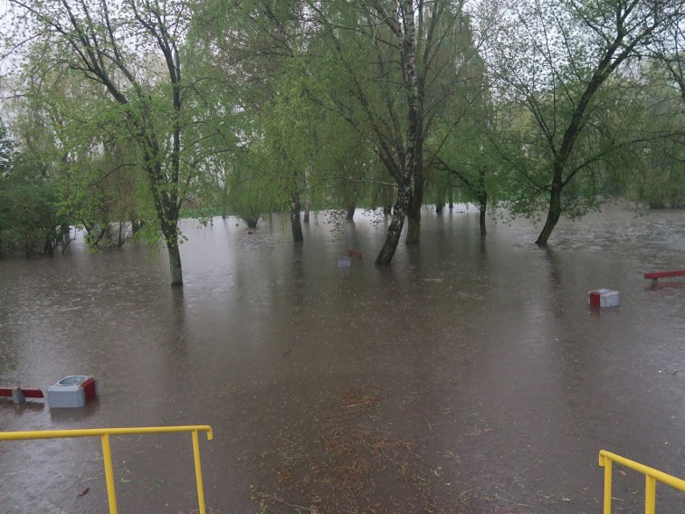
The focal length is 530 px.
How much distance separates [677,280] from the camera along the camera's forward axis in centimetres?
1213

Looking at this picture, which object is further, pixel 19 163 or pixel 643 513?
pixel 19 163

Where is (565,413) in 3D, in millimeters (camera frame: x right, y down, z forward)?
(2322, 1628, 5455)

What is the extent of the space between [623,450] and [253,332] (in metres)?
6.48

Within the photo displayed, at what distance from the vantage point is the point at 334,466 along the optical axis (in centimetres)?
470

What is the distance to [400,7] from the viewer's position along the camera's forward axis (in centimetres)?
1475

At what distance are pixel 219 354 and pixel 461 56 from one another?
16.5 meters

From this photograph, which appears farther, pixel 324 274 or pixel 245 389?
pixel 324 274

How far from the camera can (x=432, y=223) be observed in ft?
117

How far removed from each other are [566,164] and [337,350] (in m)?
14.3

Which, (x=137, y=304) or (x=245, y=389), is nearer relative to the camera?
(x=245, y=389)

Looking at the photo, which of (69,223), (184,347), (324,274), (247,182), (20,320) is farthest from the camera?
(69,223)

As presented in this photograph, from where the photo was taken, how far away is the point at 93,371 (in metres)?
7.87

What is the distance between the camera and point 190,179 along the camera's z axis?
1321 centimetres

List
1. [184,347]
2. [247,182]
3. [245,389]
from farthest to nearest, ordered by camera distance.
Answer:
[247,182] > [184,347] > [245,389]

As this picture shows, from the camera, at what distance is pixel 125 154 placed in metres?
13.5

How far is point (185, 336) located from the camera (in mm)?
9645

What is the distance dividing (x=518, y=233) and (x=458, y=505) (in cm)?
2472

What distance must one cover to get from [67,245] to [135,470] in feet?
87.1

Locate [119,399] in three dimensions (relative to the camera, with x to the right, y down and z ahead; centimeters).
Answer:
(-277, 177, 665)

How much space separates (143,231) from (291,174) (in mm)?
4390

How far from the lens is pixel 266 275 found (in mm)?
16251

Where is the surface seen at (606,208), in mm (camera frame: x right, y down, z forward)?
(22871, -4189, 45191)
